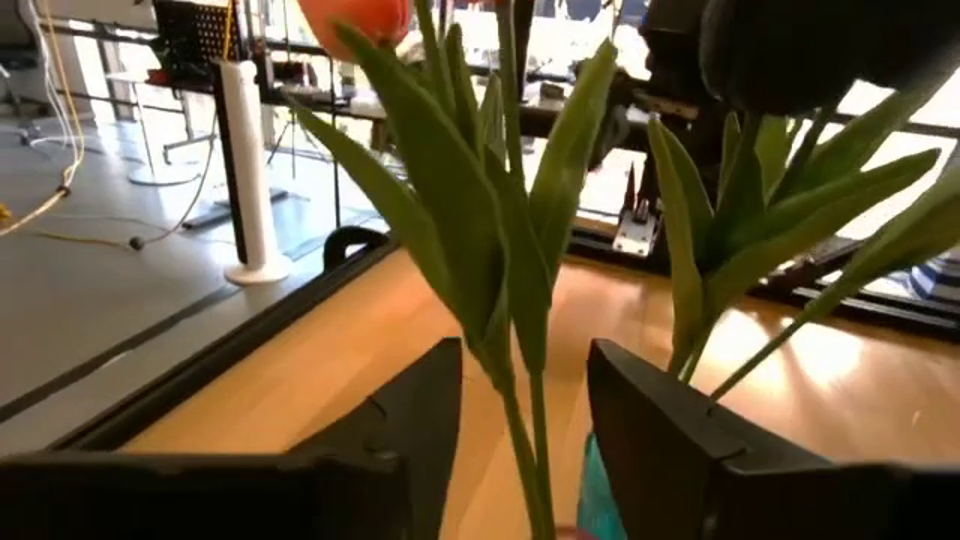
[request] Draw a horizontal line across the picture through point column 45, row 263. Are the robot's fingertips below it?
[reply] Yes.
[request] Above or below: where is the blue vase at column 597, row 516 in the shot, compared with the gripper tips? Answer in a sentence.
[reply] In the shot, the blue vase at column 597, row 516 is below the gripper tips.
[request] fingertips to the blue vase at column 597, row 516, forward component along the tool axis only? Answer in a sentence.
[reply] To be level with the blue vase at column 597, row 516, the gripper must still advance 4.8 inches.
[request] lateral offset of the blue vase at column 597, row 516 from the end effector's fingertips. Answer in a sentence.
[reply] Lining my fingers up with the blue vase at column 597, row 516 takes a sideways move of 2.2 inches to the right.
